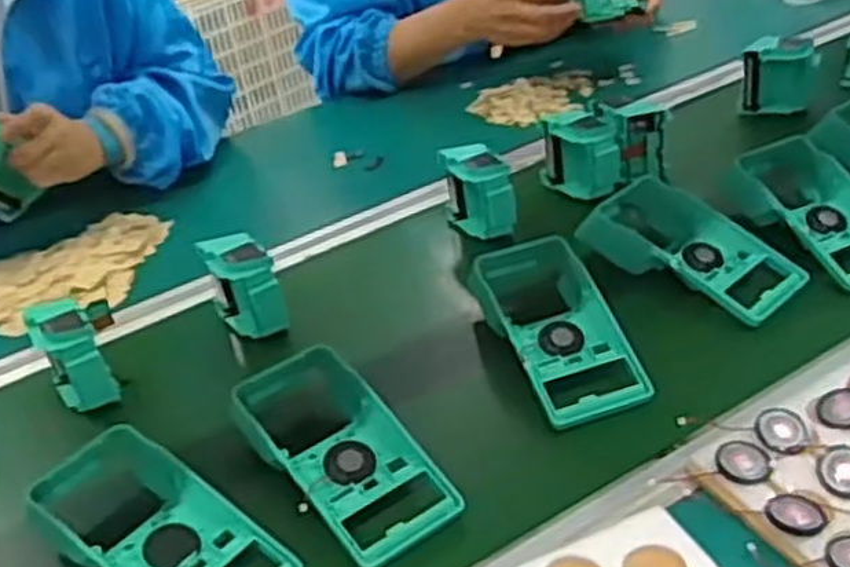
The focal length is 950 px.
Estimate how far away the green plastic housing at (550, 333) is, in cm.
74.1
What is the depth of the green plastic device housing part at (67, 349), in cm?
73.8
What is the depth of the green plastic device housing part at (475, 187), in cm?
88.7
